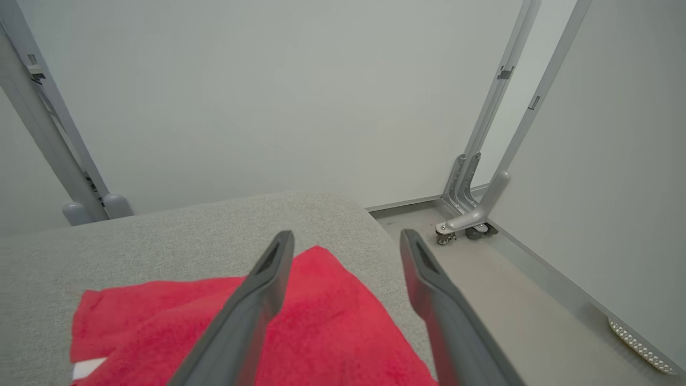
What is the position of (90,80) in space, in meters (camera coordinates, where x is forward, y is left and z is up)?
(0.429, 0.428, 0.228)

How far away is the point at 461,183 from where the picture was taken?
89.7 cm

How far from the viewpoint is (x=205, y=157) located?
0.575 m

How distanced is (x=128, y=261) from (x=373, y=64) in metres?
0.575

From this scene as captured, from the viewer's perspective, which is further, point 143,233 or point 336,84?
point 336,84

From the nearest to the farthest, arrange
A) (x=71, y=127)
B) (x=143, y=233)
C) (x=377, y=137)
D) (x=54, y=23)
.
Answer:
(x=143, y=233)
(x=54, y=23)
(x=71, y=127)
(x=377, y=137)

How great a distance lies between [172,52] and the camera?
45.0cm

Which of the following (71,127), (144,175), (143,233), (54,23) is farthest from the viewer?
(144,175)

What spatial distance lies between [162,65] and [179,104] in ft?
0.226

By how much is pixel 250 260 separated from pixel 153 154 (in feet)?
1.414

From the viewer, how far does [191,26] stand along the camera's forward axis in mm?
439

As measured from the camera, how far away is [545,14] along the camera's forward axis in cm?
62.0

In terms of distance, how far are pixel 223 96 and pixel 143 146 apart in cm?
18.8

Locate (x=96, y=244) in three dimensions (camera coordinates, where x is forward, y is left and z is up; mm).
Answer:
(278, 267, -33)

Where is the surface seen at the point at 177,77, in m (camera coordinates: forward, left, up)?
(0.474, 0.302, 0.250)

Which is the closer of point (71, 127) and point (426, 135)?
point (71, 127)

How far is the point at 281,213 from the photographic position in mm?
344

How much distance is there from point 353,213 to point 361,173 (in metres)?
0.419

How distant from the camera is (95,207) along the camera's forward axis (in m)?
0.534

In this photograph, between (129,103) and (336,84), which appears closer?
(129,103)

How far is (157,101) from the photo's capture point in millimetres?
484

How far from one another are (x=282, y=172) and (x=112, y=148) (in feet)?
1.108

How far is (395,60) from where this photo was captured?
596 mm
